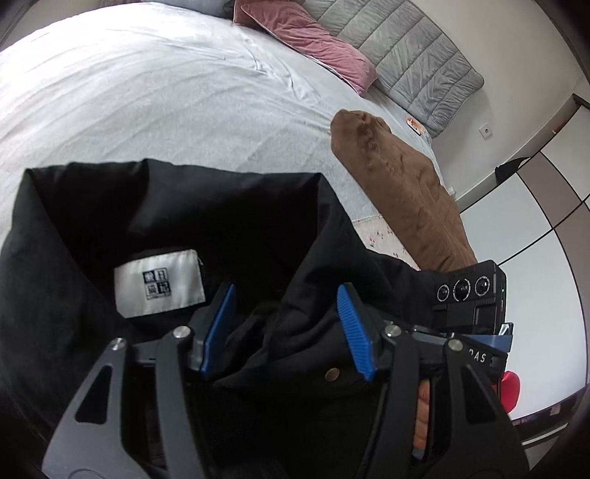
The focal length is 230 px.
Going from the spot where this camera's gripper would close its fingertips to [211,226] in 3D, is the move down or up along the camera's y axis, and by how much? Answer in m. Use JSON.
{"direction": "up", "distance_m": 0.039}

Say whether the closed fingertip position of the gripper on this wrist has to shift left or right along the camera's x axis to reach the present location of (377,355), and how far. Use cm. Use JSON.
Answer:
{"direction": "right", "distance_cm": 3.1}

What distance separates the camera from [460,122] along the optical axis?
3.436 feet

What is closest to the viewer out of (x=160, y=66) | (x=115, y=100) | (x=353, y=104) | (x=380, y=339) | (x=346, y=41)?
(x=380, y=339)

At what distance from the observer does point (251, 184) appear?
145 mm

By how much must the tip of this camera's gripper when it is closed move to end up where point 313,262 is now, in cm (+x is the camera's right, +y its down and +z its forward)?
(1.6, -1.7, 0.4)

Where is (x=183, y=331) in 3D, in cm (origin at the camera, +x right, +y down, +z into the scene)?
(-3.8, 3.6, 7.2)

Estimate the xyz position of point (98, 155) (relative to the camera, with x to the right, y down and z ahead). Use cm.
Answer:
(-18.3, -7.5, 15.4)

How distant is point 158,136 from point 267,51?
1.913ft

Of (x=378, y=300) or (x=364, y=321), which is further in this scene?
(x=378, y=300)

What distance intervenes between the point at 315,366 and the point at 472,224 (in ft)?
5.736

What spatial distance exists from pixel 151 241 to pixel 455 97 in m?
1.549

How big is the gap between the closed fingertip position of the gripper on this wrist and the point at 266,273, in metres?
0.036

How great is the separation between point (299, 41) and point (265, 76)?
531 millimetres

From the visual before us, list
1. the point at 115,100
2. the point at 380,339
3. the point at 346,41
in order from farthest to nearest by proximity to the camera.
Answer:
the point at 346,41, the point at 115,100, the point at 380,339

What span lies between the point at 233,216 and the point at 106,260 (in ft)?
0.308

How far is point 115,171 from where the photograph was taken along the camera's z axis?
0.394 feet

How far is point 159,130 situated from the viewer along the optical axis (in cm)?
20.6

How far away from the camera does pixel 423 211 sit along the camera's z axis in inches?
13.13

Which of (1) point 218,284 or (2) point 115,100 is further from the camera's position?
(2) point 115,100

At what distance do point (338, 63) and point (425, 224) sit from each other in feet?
2.572

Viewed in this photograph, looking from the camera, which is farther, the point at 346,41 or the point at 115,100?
the point at 346,41

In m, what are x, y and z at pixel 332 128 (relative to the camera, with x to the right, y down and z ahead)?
(0.073, -0.166, 0.328)

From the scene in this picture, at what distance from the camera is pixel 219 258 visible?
0.151 meters

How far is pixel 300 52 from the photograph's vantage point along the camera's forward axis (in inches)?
28.19

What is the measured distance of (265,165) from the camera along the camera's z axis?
256mm

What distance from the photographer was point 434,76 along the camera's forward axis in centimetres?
85.1
